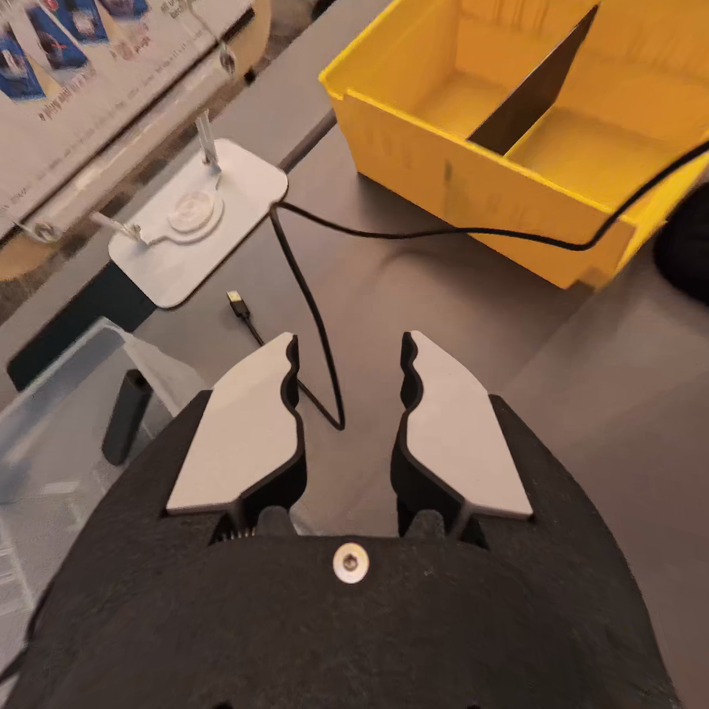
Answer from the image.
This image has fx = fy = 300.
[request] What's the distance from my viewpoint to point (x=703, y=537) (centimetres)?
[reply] 20.5
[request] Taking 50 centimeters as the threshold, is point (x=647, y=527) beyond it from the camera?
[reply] No
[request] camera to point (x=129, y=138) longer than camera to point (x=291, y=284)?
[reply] No
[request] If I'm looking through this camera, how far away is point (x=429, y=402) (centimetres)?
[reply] 8.9
